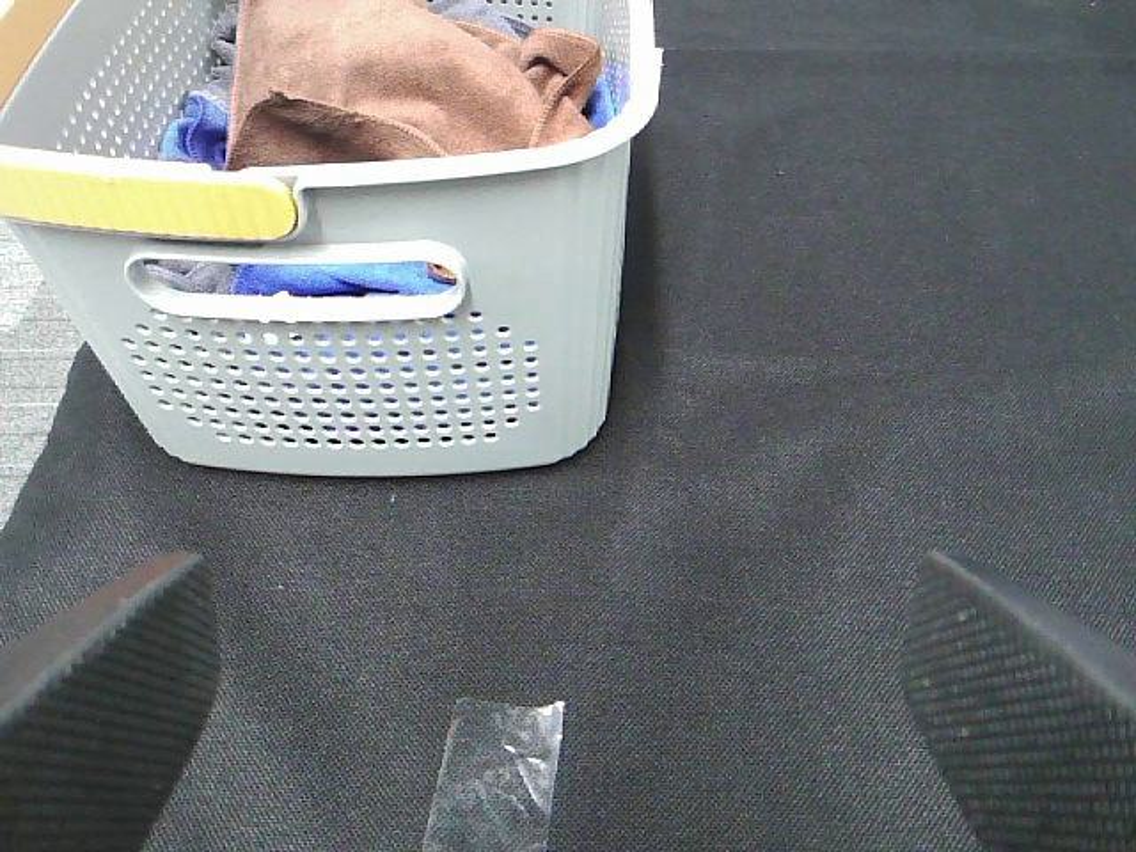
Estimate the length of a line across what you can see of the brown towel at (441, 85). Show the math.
True size ≈ 20.4 cm
Edges: (233, 85), (591, 85)
Size in pixels = 591 − 233 = 358 px
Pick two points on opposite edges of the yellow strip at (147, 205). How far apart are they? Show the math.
True size ≈ 2.5 cm
Edges: (145, 234), (152, 160)
Size in pixels = √((152 − 145)² + (234 − 160)²) = 74 px
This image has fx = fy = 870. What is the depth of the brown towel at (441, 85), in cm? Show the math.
Depth = focal length × true size ÷ size in pixels = 870 × 20.4 ÷ 358 = 49.6 cm
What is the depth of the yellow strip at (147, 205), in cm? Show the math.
Depth = focal length × true size ÷ size in pixels = 870 × 2.5 ÷ 74 = 29.4 cm
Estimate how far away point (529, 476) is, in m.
0.432
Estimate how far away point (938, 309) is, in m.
0.502
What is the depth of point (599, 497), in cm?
42.4
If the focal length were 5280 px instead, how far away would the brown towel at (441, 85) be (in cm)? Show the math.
Depth = focal length × true size ÷ size in pixels = 5280 × 20.4 ÷ 358 = 300.9 cm
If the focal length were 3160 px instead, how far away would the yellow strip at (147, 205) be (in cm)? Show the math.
Depth = focal length × true size ÷ size in pixels = 3160 × 2.5 ÷ 74 = 106.8 cm
